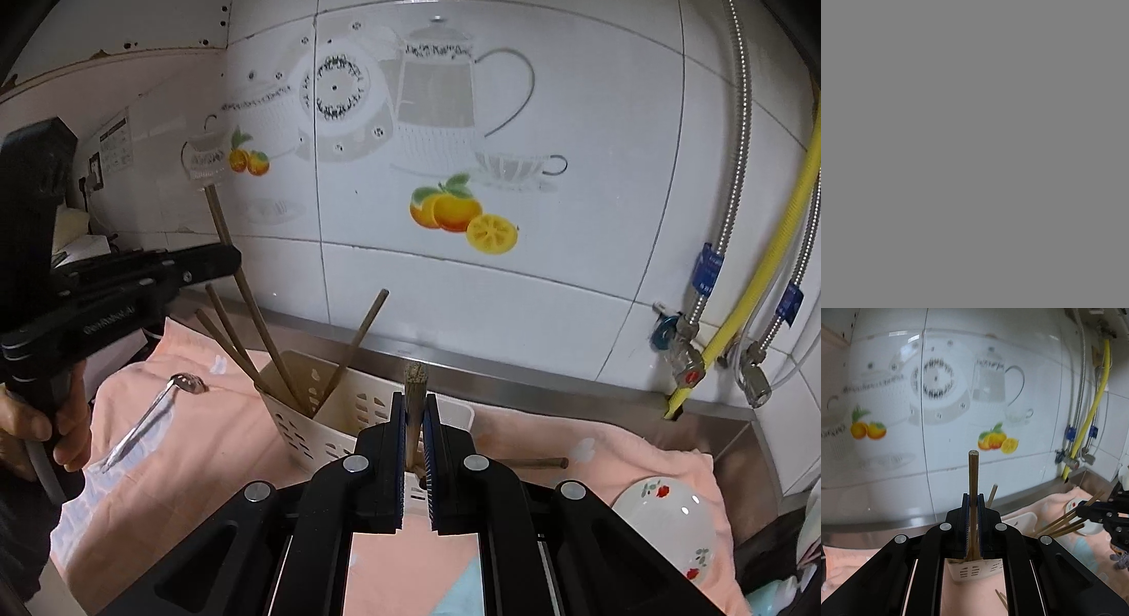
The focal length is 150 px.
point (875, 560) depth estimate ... 5 cm
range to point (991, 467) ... 31 cm
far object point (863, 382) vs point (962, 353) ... point (962, 353)
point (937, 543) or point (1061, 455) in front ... point (937, 543)
